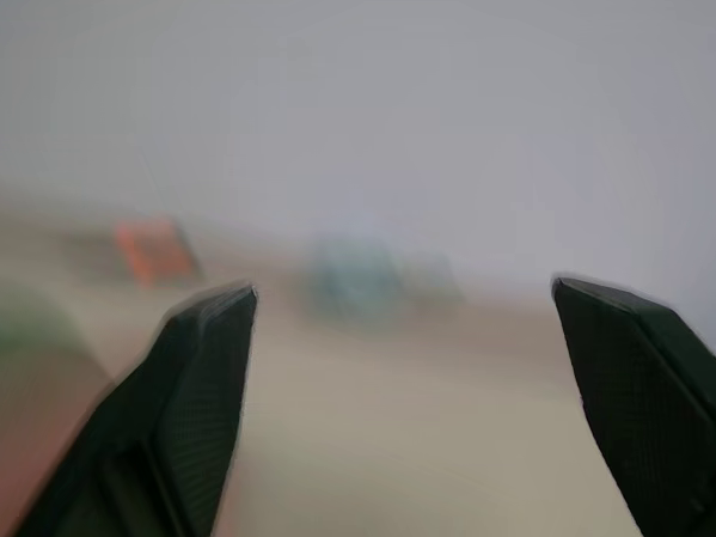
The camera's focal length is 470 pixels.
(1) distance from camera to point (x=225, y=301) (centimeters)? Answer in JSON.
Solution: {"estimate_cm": 8.6}
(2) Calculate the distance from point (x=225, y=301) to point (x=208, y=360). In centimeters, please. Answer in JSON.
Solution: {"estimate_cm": 1.6}
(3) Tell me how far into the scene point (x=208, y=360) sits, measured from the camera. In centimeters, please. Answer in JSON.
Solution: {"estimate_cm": 7.2}
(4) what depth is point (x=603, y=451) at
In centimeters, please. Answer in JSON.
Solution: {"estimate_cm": 8.0}
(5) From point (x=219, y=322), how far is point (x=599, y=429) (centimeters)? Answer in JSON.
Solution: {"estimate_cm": 6.8}
